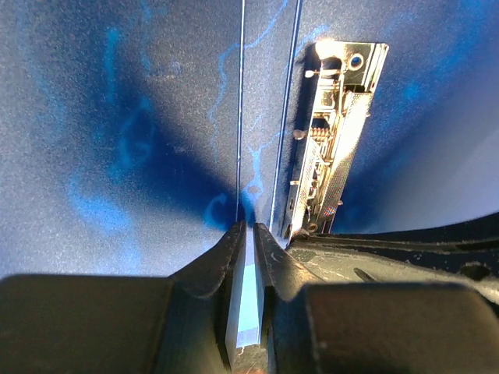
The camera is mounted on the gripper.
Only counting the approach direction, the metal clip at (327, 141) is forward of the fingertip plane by two centimetres.
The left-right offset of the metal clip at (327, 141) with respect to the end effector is three centimetres to the right.
